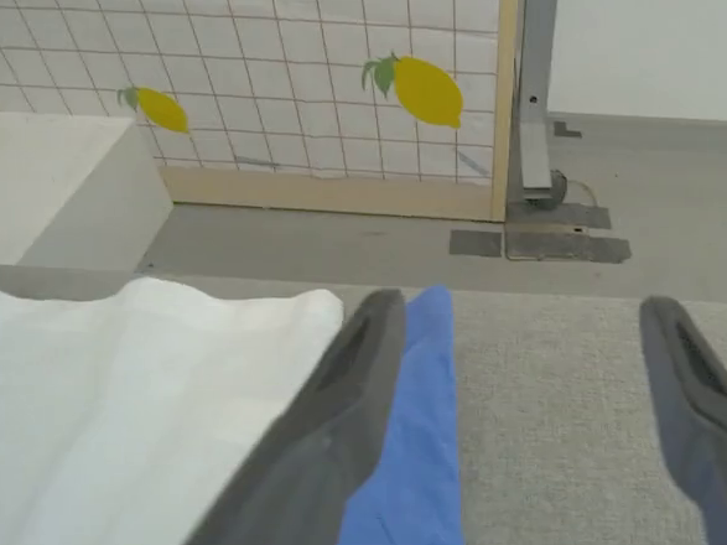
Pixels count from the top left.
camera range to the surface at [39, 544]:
22.8 cm
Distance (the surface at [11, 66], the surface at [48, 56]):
5.6 cm
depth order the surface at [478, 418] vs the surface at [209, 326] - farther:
the surface at [209, 326]
